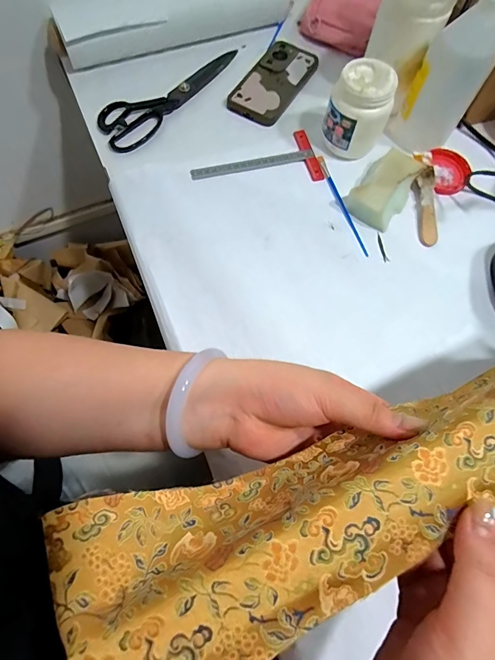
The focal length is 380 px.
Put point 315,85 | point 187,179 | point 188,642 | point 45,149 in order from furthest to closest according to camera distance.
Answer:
point 45,149, point 315,85, point 187,179, point 188,642

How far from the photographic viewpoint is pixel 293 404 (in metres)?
0.258

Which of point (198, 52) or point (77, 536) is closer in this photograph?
point (77, 536)

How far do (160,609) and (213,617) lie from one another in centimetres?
2.5

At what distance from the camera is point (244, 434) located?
270 mm

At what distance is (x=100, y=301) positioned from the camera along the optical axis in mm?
904

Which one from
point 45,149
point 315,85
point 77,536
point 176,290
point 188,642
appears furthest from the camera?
point 45,149

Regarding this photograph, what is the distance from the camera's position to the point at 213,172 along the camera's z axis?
497mm

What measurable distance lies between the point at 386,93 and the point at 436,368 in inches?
12.59

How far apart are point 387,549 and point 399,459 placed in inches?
1.80

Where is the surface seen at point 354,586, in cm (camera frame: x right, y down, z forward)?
(5.5, 13.0, 19.3)

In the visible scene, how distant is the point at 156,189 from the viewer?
0.476 m

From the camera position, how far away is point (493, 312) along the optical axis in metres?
0.438

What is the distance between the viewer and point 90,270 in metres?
0.816

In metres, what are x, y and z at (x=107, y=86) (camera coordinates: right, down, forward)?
(-0.225, -0.389, 0.606)

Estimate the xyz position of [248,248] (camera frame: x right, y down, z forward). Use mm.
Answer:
(1, -100, 463)

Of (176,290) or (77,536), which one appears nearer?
(77,536)

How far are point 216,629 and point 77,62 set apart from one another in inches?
26.90

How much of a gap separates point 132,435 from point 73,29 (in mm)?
526

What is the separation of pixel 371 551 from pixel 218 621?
82mm

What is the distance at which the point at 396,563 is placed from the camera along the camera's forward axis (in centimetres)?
19.8

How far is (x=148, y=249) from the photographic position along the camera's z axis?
43.8 centimetres

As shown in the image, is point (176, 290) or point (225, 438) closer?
point (225, 438)
